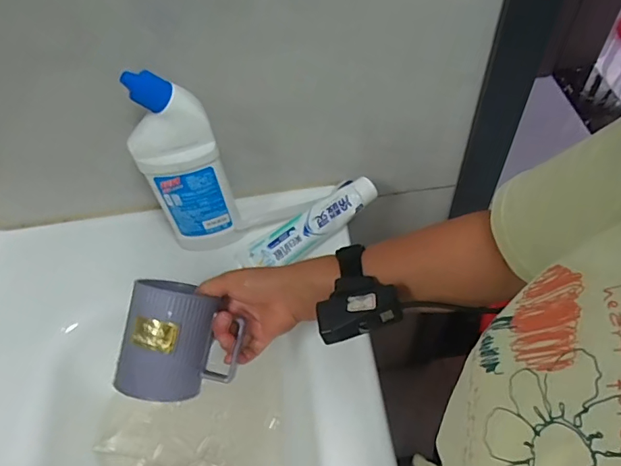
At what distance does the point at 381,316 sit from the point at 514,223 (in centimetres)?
12.9

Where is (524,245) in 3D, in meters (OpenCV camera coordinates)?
(0.160, 0.009, 0.346)

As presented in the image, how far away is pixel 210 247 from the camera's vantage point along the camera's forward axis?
0.62 m

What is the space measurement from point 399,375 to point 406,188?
759mm

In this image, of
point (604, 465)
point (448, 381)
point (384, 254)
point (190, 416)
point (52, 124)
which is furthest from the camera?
point (448, 381)

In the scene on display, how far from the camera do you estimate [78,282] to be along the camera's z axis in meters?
0.60

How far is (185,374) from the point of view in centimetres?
47.1

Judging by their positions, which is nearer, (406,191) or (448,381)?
(406,191)

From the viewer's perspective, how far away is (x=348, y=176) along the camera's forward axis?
681mm

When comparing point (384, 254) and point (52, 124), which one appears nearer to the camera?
point (384, 254)

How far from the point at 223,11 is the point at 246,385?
437 mm

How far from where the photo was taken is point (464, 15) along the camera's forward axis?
47.8cm

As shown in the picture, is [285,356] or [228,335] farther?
[285,356]

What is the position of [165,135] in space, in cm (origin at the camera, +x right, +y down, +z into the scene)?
(-13.7, -9.2, 46.2)

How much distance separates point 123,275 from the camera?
618mm

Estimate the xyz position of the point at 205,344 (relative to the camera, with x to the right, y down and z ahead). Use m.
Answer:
(-0.102, 0.109, 0.477)

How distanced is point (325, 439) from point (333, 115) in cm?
38.2

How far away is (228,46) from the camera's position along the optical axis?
531mm

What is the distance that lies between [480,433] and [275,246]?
0.36 metres

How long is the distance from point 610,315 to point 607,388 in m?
0.04

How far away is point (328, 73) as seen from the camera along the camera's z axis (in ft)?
1.76

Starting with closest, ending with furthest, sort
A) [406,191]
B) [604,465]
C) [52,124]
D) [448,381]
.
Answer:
1. [604,465]
2. [52,124]
3. [406,191]
4. [448,381]

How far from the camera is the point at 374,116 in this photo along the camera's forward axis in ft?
1.93
